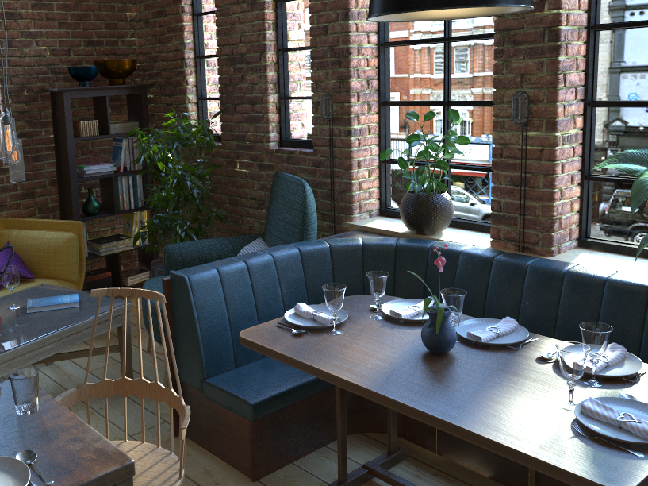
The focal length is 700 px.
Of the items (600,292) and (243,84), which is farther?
(243,84)

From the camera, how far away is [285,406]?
3.09 meters

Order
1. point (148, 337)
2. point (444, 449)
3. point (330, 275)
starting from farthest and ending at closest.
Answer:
point (148, 337), point (330, 275), point (444, 449)

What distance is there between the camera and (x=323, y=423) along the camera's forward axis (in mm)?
3277

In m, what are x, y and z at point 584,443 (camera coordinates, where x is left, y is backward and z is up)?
(-0.71, -2.05, -0.55)

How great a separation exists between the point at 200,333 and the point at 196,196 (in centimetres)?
158

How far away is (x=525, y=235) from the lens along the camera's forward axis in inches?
134

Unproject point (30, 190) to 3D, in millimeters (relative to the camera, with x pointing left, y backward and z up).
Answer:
(2205, -5048, 392)

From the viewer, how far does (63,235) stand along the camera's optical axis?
4617 mm

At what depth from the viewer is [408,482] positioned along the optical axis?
2925 millimetres

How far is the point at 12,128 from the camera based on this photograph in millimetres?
3301

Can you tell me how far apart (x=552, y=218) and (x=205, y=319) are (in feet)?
5.37

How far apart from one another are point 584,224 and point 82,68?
11.3 feet

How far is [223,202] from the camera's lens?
502cm

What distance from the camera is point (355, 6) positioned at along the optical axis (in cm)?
392

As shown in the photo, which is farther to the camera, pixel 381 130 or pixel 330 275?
pixel 381 130

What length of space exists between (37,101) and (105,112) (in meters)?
0.51

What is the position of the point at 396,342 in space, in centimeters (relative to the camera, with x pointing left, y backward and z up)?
(-27, -276, -38)

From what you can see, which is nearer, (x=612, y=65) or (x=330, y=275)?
(x=612, y=65)

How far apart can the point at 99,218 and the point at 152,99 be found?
105 cm

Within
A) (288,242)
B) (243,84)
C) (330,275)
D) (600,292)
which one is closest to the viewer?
(600,292)

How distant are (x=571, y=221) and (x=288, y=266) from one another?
1.35m

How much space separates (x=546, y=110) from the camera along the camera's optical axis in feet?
10.5
